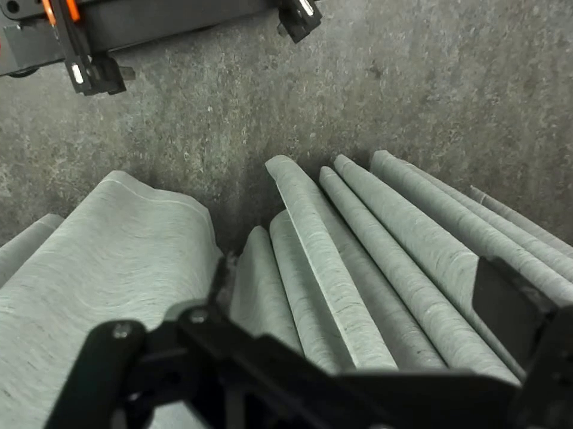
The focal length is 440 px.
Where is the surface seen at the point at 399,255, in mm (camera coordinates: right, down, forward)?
(198, 72, 781)

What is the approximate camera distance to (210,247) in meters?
1.23

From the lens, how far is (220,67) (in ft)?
4.52

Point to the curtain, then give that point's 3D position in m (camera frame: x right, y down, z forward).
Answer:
[329,255], at (0.070, 0.068, 0.725)

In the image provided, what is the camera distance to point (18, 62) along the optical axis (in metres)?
0.46

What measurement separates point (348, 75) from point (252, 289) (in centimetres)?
79.7

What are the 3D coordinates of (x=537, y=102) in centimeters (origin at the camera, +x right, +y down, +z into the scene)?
(87.1, -39.2, 156.0)

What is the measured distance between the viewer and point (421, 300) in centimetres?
65.6

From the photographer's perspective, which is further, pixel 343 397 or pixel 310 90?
pixel 310 90

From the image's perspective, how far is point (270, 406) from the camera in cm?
8.4

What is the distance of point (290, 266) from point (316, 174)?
1.945ft

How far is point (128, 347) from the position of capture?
10.1 cm

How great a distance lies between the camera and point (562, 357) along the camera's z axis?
94 millimetres

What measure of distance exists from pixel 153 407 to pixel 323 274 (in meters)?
0.57

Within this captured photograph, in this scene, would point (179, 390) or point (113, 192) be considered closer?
point (179, 390)

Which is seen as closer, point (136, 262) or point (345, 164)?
point (136, 262)

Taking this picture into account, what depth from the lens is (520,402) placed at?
0.08 meters

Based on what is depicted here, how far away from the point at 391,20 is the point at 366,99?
0.25 meters
